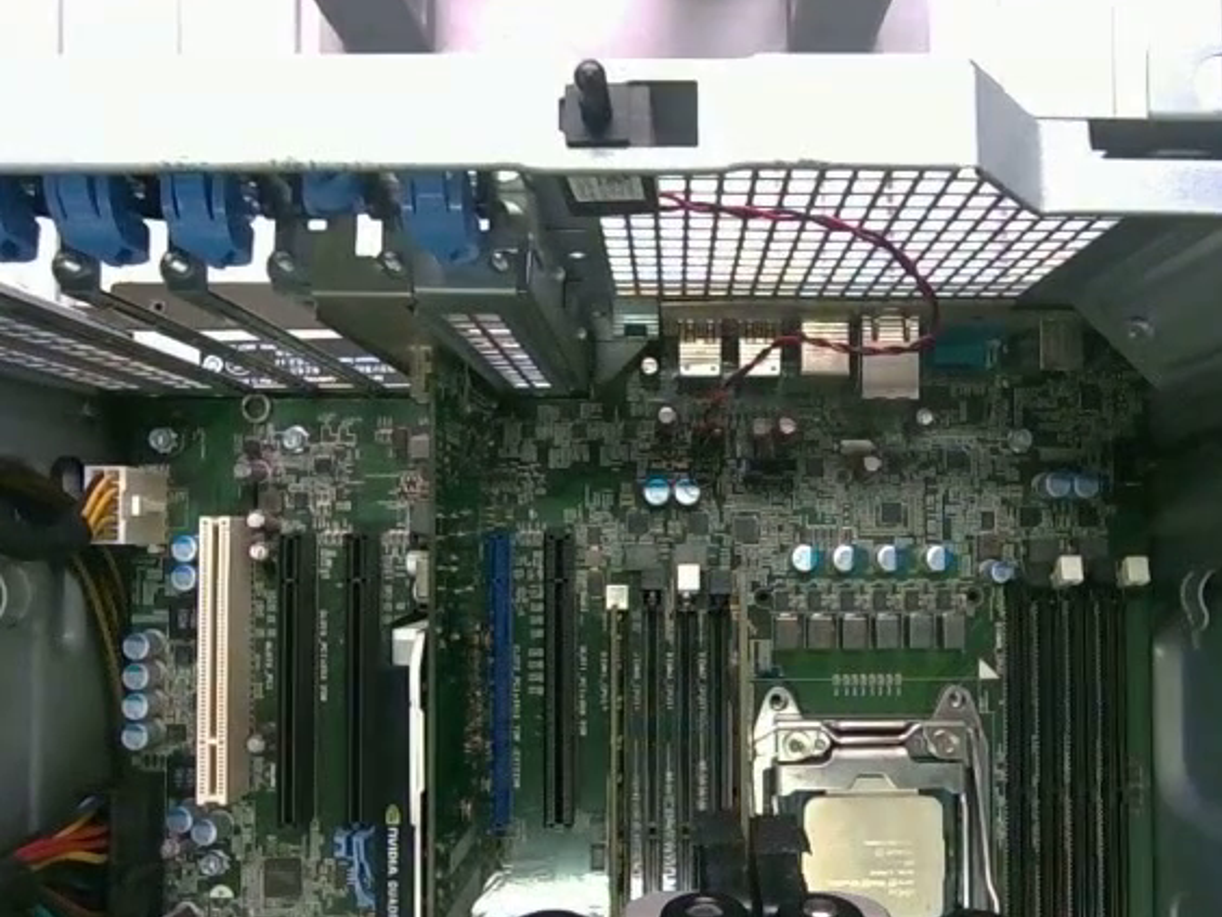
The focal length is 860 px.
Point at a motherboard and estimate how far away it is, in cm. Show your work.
Pixel: (547, 640)
Endpoints: (157, 694), (1144, 619)
Size in the image = √((1144 - 157)² + (694 - 619)²) = 990 px
True size ≈ 31.1 cm
Depth = focal length × true size / size in the image = 860 × 31.1 / 990 = 27.0 cm
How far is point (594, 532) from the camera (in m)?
0.270
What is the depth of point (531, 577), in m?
0.268
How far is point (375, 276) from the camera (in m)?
0.162
